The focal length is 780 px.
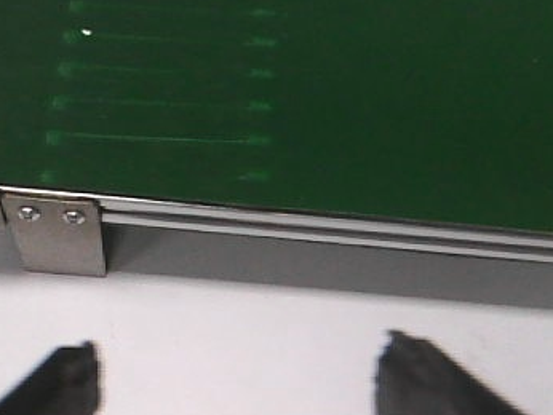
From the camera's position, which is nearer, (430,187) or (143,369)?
(430,187)

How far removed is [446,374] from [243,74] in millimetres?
214

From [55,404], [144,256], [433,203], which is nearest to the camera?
[55,404]

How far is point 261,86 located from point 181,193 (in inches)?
2.19

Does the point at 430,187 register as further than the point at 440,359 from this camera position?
Yes

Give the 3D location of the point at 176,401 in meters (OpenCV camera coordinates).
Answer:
(-0.040, 0.078, 0.313)

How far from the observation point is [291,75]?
0.997 ft

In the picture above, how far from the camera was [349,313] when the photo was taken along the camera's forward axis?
340mm

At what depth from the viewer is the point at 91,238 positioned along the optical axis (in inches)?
11.61

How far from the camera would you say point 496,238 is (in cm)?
29.0

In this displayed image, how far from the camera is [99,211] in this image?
27.7 cm

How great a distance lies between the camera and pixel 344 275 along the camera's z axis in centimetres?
34.7

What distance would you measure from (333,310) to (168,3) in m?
0.145

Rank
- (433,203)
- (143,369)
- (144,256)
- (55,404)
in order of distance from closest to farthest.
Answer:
1. (55,404)
2. (433,203)
3. (143,369)
4. (144,256)

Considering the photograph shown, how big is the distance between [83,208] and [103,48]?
0.216 feet

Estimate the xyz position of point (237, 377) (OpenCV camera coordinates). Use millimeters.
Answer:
(-16, 70, 321)

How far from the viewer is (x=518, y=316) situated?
351 millimetres

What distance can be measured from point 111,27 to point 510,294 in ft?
0.678

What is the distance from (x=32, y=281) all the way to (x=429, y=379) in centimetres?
25.4

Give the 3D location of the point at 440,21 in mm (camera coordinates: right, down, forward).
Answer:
(67, -76, 325)

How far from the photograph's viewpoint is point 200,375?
12.55 inches

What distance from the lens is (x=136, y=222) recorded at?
28.4 centimetres
